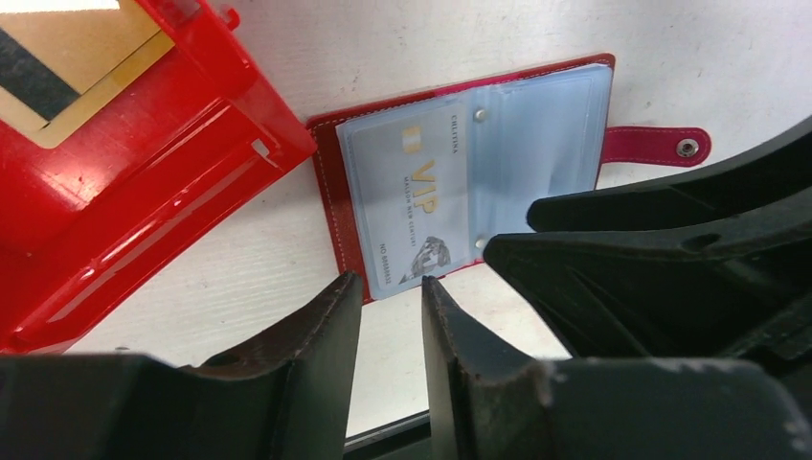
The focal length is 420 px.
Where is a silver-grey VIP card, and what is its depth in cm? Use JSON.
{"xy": [404, 144], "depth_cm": 18.5}
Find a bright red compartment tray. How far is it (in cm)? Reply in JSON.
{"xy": [114, 198], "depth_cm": 14.4}
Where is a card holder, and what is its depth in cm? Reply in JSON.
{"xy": [440, 158], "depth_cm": 19.5}
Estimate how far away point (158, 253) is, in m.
0.136
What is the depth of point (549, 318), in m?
0.161
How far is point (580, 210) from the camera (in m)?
0.186
